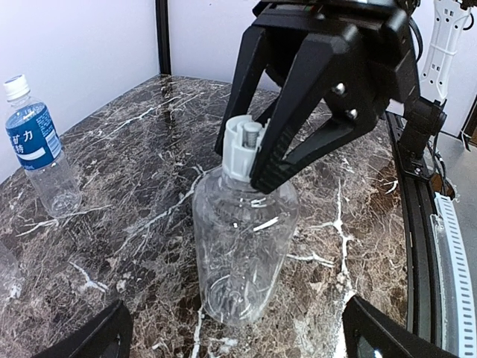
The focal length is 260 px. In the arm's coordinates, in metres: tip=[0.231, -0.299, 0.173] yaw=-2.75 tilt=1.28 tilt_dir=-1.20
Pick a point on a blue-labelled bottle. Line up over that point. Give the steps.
Blue-labelled bottle: at (30, 128)
Spot straight below the gripper: below the image
Gap right in the image: about -0.236 m
Gap up in the image: about 0.178 m
Image right, in the arm's axes = (cos(yaw), sin(yaw)) = (cos(-2.75), sin(-2.75)) = (-0.924, -0.382)
Image up, in the arm's axes = (-sin(yaw), cos(yaw)) = (0.382, -0.924)
Move = gap right * image right + gap up * image up = -0.236 * (-0.924, -0.382) + 0.178 * (0.382, -0.924) = (0.286, -0.074) m
New position = tip + move = (0.231, -0.299) + (0.286, -0.074) = (0.517, -0.373) m
Length of the move = sqrt(0.286^2 + (-0.074)^2) = 0.295 m
Lined up to begin with (within 0.02 m)? 0.295 >= 0.02, so no
